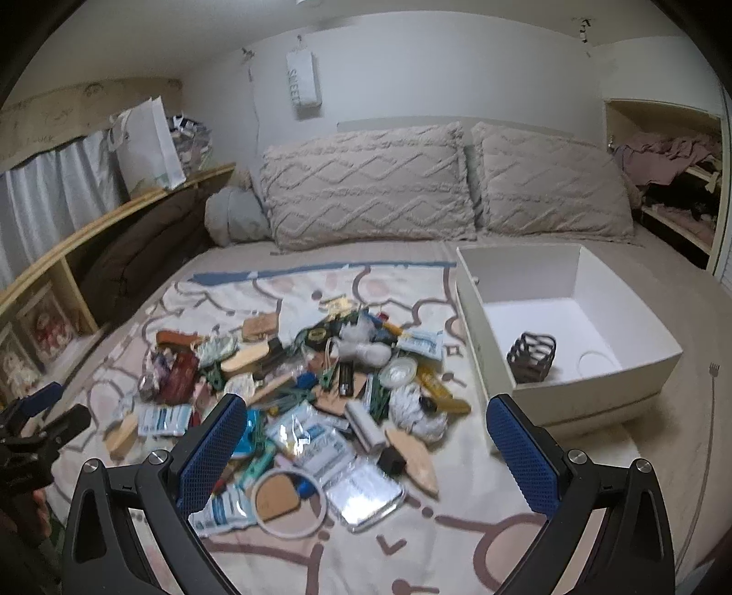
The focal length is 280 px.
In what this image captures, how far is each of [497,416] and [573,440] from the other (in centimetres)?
27.2

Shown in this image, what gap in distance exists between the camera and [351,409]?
32.0 centimetres

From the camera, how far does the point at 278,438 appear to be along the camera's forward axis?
28.5 cm

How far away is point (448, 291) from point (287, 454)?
1.358ft

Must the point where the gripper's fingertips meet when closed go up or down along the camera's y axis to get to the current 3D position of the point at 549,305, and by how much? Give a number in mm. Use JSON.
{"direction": "up", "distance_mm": 55}

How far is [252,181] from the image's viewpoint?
0.88 m

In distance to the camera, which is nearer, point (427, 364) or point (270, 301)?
point (427, 364)

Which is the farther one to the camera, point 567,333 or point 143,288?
point 143,288

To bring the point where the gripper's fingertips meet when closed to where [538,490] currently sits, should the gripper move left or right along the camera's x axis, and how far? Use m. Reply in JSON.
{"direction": "right", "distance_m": 0.049}

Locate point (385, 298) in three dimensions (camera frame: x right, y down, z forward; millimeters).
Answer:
(33, -33, 544)

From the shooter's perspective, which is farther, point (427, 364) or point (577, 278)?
point (577, 278)

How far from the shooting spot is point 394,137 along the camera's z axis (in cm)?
75.4

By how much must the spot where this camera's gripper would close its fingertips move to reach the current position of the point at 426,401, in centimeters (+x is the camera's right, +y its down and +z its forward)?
(6.2, 5.7, 16.3)

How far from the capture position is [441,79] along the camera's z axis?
891 millimetres

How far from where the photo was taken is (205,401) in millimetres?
369

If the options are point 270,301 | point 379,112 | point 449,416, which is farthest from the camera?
point 379,112

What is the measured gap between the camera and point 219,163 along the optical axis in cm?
118.1

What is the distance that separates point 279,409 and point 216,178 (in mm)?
1278

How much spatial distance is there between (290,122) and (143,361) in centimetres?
118.4

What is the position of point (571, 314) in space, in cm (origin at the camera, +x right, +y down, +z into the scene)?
(38.2, -0.2, 43.4)

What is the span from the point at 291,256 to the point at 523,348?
72.5cm

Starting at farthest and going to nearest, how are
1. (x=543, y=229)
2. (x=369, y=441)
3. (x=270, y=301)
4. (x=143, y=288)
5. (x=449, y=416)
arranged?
(x=543, y=229), (x=143, y=288), (x=270, y=301), (x=449, y=416), (x=369, y=441)

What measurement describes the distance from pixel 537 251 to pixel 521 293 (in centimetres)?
9.1

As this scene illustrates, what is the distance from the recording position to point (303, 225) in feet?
2.74

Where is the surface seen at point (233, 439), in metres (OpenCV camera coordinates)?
(-0.050, 0.046, 0.088)

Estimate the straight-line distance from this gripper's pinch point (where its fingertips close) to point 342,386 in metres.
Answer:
0.24

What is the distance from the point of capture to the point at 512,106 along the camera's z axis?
91.1cm
